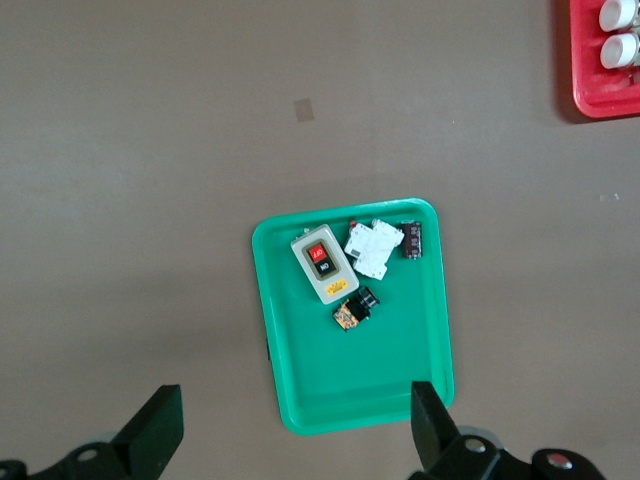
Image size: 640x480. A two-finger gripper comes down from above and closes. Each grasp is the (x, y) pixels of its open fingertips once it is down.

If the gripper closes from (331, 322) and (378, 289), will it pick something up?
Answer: Yes

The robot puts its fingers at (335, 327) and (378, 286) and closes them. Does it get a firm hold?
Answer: Yes

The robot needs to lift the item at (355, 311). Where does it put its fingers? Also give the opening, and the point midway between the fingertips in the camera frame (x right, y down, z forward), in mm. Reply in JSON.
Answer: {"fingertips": [[332, 324], [377, 286]], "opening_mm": 89, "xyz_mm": [47, 91, 578]}

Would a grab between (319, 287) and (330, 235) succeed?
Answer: No

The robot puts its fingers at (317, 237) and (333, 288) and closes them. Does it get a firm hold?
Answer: No

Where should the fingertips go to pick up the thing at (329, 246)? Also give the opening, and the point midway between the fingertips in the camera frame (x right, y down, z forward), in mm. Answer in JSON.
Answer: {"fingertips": [[300, 274], [349, 248]], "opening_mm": 78, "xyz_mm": [3, 25, 552]}

